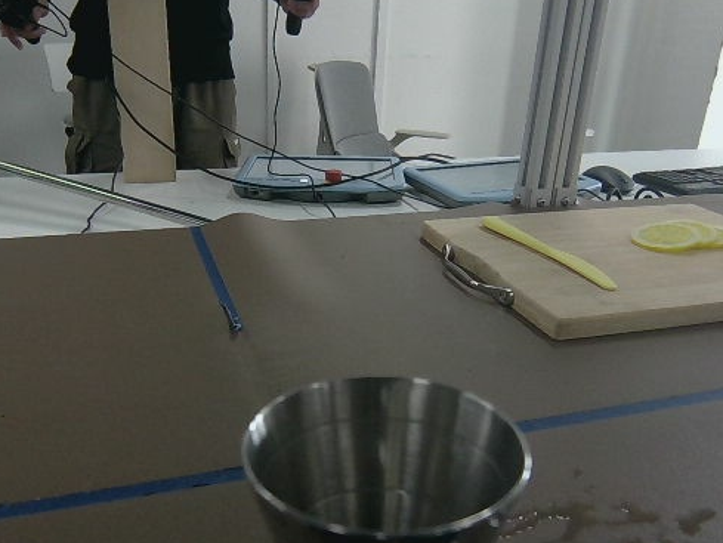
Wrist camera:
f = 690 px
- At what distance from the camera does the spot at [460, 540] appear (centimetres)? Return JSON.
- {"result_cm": 15.3}
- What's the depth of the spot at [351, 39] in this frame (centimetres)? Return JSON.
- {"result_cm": 263.3}
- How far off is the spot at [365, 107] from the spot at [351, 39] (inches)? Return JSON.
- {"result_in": 14.5}
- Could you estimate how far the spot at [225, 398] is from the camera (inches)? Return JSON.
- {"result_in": 15.8}
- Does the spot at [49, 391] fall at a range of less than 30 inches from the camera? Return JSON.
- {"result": true}
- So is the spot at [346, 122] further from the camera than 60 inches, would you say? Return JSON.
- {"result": true}
